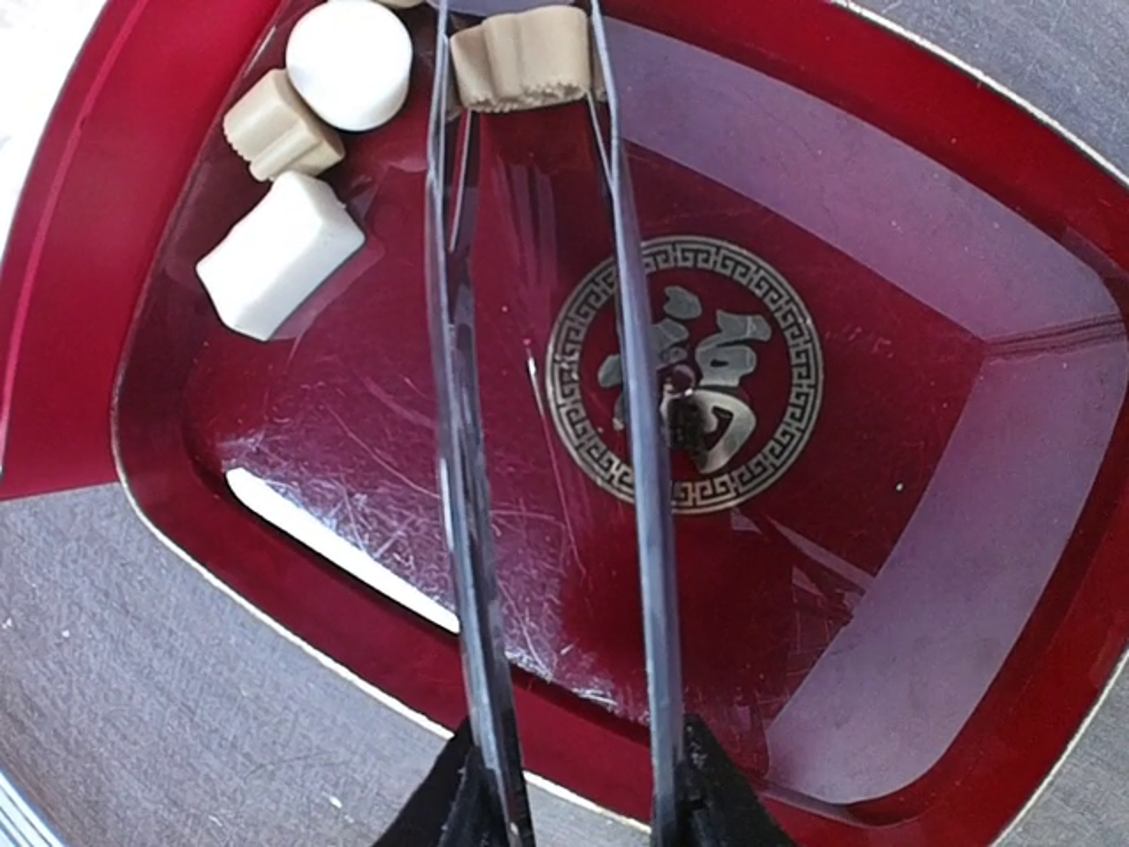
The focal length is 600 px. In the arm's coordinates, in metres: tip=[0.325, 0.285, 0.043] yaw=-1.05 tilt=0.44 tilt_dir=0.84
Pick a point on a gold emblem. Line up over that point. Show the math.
Gold emblem: pixel (738, 352)
Going straight down, the gripper lands at: (603, 671)
Error right in the picture ≈ 0.028 m
Error up in the picture ≈ 0.067 m
Picture right, in the arm's axes = (cos(yaw), sin(yaw)) = (cos(-1.05), sin(-1.05)) = (0.498, -0.867)
Picture up, in the arm's axes = (-sin(yaw), cos(yaw)) = (0.867, 0.498)
Move = error right × picture right + error up × picture up = 0.028 × (0.498, -0.867) + 0.067 × (0.867, 0.498) = (0.072, 0.009) m
New position = tip + move = (0.325, 0.285) + (0.072, 0.009) = (0.397, 0.294) m
Distance to move = √(0.072² + 0.009²) = 0.073 m
Lined up before moving (within 0.02 m)? 0.073 ≥ 0.02, so no
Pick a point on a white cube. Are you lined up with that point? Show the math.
White cube: pixel (300, 233)
Going straight down, the gripper lands at: (603, 671)
Error right in the picture ≈ -0.059 m
Error up in the picture ≈ 0.095 m
Picture right, in the arm's axes = (cos(yaw), sin(yaw)) = (cos(-1.05), sin(-1.05)) = (0.498, -0.867)
Picture up, in the arm's axes = (-sin(yaw), cos(yaw)) = (0.867, 0.498)
Move = error right × picture right + error up × picture up = -0.059 × (0.498, -0.867) + 0.095 × (0.867, 0.498) = (0.053, 0.098) m
New position = tip + move = (0.325, 0.285) + (0.053, 0.098) = (0.378, 0.383) m
Distance to move = √(0.053² + 0.098²) = 0.111 m
Lined up (within 0.02 m)? 0.111 ≥ 0.02, so no
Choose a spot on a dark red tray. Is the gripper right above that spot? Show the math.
Dark red tray: pixel (888, 256)
Going straight down, the gripper lands at: (603, 671)
Error right in the picture ≈ 0.062 m
Error up in the picture ≈ 0.086 m
Picture right, in the arm's axes = (cos(yaw), sin(yaw)) = (cos(-1.05), sin(-1.05)) = (0.498, -0.867)
Picture up, in the arm's axes = (-sin(yaw), cos(yaw)) = (0.867, 0.498)
Move = error right × picture right + error up × picture up = 0.062 × (0.498, -0.867) + 0.086 × (0.867, 0.498) = (0.105, -0.011) m
New position = tip + move = (0.325, 0.285) + (0.105, -0.011) = (0.430, 0.274) m
Distance to move = √(0.105² + (-0.011)²) = 0.106 m
Lined up (within 0.02 m)? 0.106 ≥ 0.02, so no
